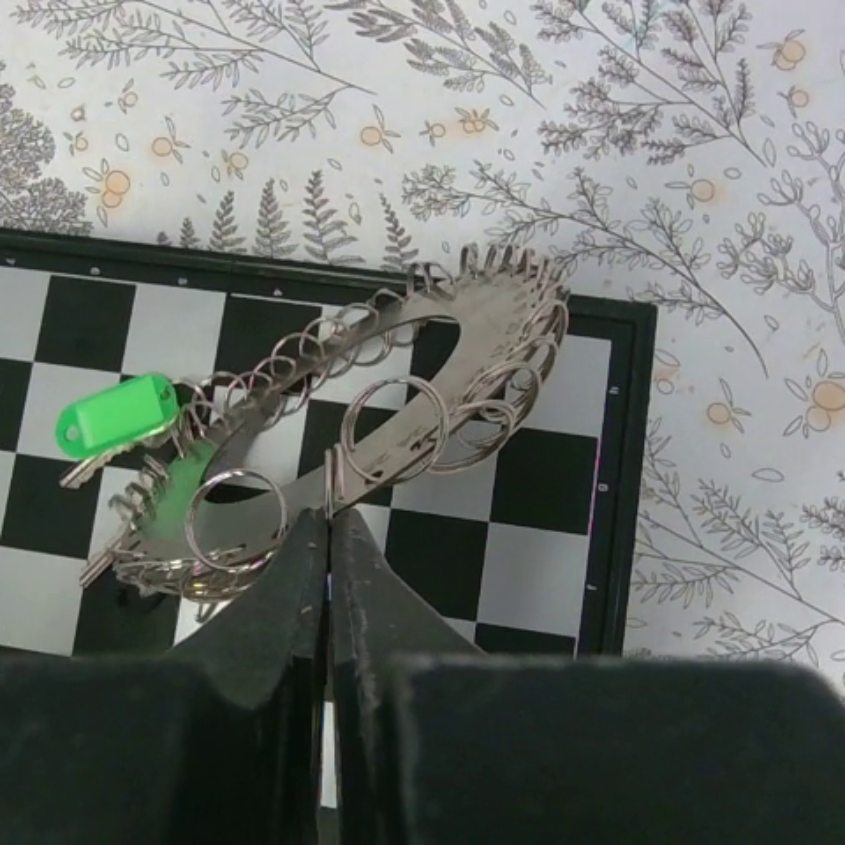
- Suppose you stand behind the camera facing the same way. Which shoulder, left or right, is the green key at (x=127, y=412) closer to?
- Left.
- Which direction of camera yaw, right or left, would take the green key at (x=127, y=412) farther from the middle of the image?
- Right.
